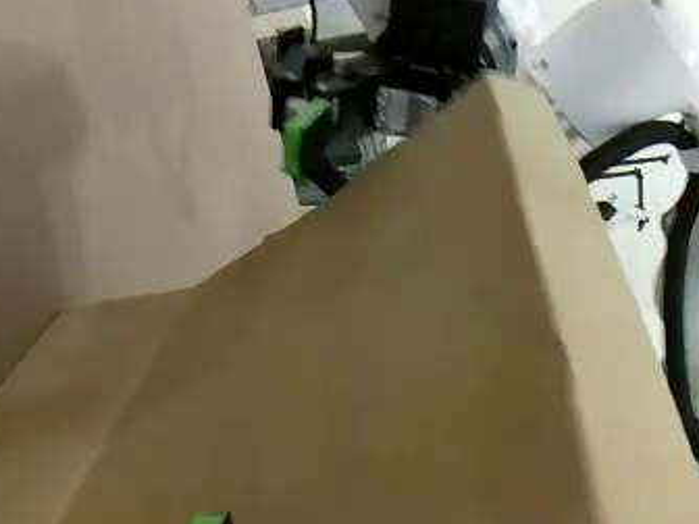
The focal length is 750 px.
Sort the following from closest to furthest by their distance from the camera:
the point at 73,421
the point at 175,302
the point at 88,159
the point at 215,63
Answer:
the point at 73,421
the point at 175,302
the point at 88,159
the point at 215,63

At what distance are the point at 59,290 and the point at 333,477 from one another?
26.2cm

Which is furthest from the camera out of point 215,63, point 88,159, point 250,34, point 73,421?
point 250,34

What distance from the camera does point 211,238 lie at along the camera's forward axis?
609 mm

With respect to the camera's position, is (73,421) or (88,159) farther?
(88,159)

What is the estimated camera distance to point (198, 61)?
24.47 inches

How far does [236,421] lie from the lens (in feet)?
0.740

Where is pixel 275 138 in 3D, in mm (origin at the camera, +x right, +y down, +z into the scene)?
(-80, -135, 813)

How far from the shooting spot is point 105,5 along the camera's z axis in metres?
0.467

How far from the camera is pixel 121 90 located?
0.484 metres

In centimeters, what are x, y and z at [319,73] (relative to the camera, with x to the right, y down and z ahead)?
(-1.5, -9.3, 36.6)

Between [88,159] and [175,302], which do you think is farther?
[88,159]

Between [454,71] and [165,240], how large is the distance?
248mm

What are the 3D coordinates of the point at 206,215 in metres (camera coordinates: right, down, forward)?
(-0.116, -0.039, 0.608)

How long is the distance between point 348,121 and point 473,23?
82 mm

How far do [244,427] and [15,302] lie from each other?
0.187 m

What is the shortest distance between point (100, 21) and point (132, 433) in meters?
0.311

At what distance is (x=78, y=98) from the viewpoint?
16.83 inches

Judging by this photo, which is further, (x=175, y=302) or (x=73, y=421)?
(x=175, y=302)

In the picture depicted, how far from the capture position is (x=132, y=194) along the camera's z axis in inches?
19.03

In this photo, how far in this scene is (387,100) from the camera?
381 mm

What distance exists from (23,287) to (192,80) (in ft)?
0.980

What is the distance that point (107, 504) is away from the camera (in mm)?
226
